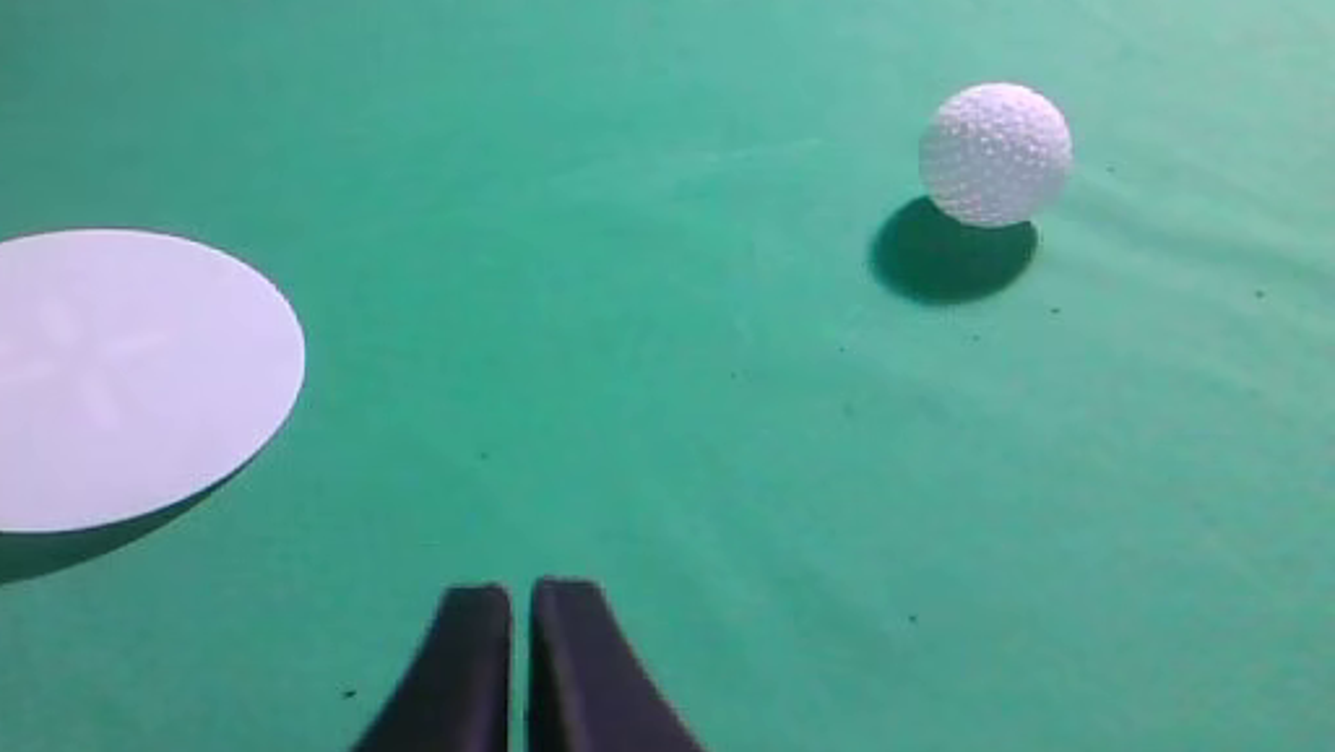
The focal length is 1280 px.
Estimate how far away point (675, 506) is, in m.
0.298
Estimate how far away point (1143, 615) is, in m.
0.267
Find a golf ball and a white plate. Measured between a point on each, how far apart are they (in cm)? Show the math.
Golf ball: at (997, 152), depth ≈ 34.7 cm
White plate: at (66, 376), depth ≈ 33.8 cm
Offset across the image ≈ 25.5 cm
Depth offset = 34.7 − 33.8 = 0.9 cm
Straight-line distance = √(offset across the image² + depth offset²) = √(25.5² + 0.9²) = 25.5 cm
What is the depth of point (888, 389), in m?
0.323
